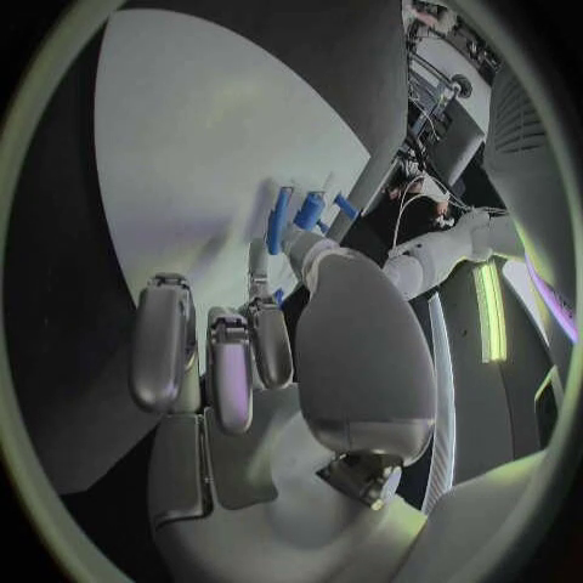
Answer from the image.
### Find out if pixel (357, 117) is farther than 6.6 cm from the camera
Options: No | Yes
Yes

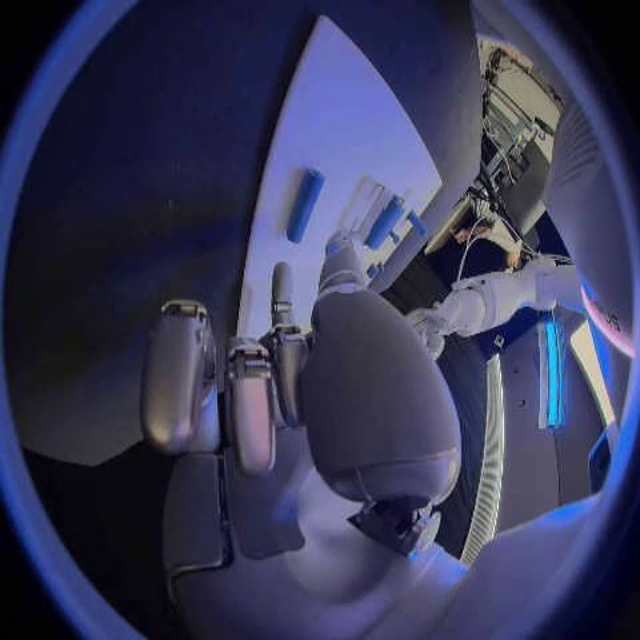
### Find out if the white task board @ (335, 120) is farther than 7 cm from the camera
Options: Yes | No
Yes

